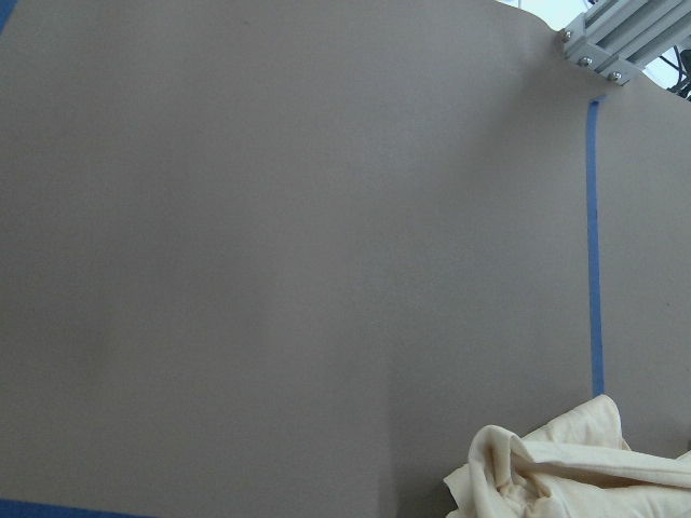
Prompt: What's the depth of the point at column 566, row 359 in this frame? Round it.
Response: 0.33 m.

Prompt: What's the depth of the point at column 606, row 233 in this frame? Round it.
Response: 0.38 m.

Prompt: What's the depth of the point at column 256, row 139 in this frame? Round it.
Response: 0.29 m.

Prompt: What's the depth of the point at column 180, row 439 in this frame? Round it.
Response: 0.23 m.

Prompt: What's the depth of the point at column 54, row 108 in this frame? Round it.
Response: 0.25 m.

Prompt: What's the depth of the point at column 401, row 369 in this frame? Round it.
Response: 0.28 m.

